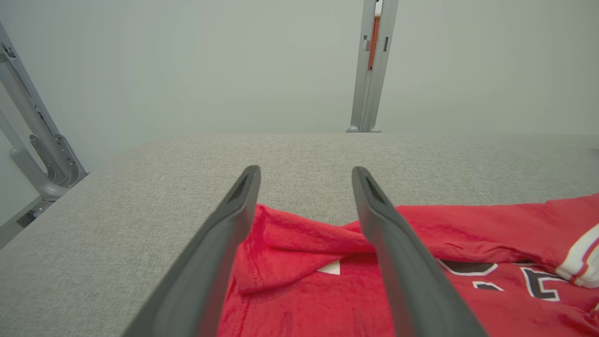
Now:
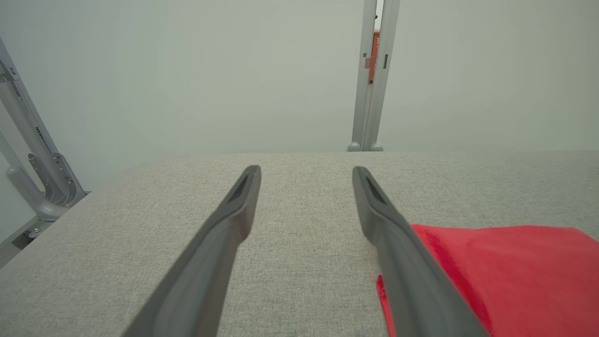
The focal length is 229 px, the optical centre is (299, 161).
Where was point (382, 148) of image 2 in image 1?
[380, 130]
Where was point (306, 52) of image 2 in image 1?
[307, 34]
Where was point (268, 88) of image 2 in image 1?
[269, 70]
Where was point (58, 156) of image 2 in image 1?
[59, 137]
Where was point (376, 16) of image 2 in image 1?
[377, 1]
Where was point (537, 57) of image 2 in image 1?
[536, 43]
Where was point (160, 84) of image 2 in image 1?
[160, 66]
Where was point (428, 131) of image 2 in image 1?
[426, 117]
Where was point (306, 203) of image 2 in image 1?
[305, 177]
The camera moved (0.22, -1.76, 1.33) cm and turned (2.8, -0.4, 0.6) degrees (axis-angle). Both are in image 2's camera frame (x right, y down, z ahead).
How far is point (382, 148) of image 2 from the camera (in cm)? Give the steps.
Same point in image 1: (380, 130)
Lens distortion: small
Corrected for the turn = (380, 130) rotated by (-2.8, 0.4, -0.6) degrees = (381, 140)
Parallax in y = 140 - 148 = -8 px, too small to triangulate
Depth ≈ 73.5 cm
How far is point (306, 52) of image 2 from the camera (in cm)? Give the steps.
Same point in image 1: (307, 34)
Lens distortion: small
Corrected for the turn = (307, 34) rotated by (-2.8, 0.4, -0.6) degrees = (307, 48)
Parallax in y = 48 - 52 = -4 px, too small to triangulate
Depth ≈ 60.5 cm
